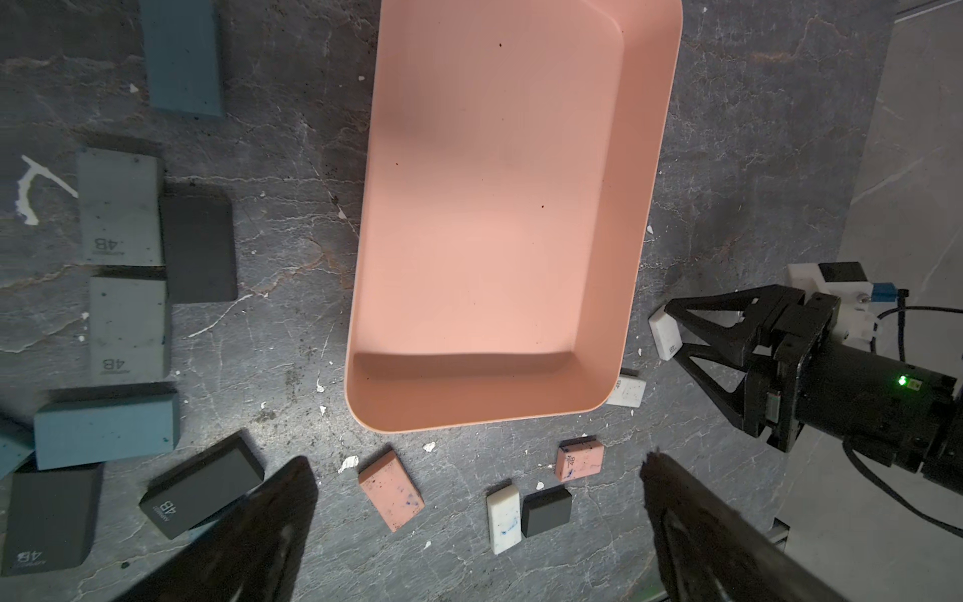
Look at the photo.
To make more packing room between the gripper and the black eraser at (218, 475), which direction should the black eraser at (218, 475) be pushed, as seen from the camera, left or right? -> left
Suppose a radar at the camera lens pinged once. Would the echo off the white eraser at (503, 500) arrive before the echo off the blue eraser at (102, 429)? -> no
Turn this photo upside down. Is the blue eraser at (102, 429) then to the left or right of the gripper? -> right
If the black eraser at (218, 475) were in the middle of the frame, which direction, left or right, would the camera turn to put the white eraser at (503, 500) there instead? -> right
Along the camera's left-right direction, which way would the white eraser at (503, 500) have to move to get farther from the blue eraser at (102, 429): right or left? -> right
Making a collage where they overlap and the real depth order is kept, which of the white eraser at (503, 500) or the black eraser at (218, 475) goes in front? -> the black eraser
